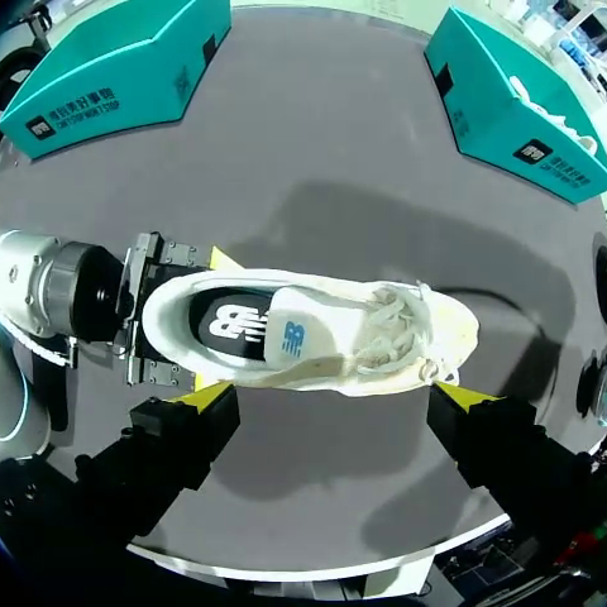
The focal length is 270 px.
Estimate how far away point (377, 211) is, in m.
0.292
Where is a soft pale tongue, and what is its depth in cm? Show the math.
Pixel: (311, 323)
Opposite edges: (267, 324), (357, 341)
Size in pixels = √((357 − 267)² + (341 − 324)²) = 92 px
True size ≈ 7.0 cm
Distance from the camera = focal length × true size ÷ size in pixels = 270 × 7.0 ÷ 92 = 20.5 cm
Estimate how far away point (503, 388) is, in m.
0.298
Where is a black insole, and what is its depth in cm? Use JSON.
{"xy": [228, 315], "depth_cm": 20.8}
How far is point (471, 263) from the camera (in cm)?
30.8
